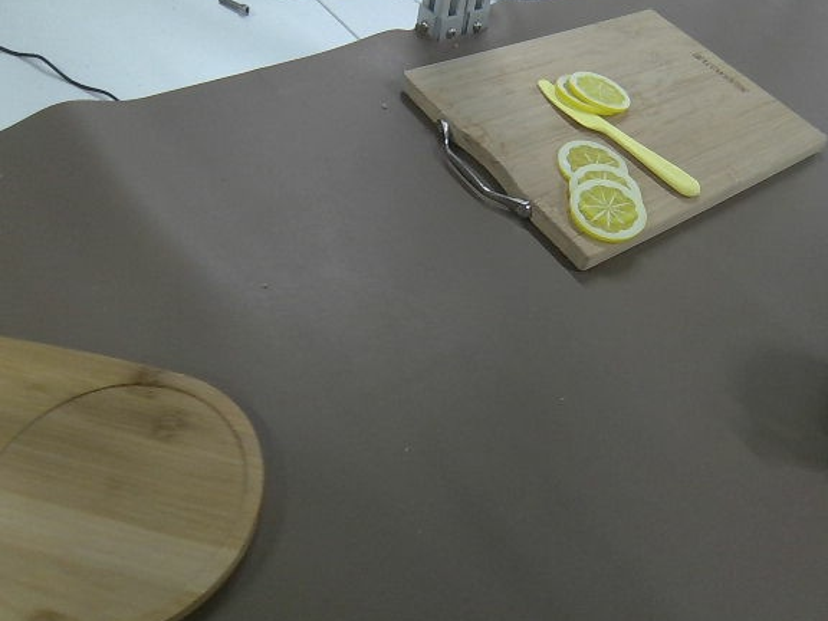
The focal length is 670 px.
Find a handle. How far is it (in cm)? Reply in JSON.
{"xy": [666, 170], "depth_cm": 53.3}
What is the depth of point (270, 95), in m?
0.54
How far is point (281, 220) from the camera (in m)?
0.46
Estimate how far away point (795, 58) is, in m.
0.75
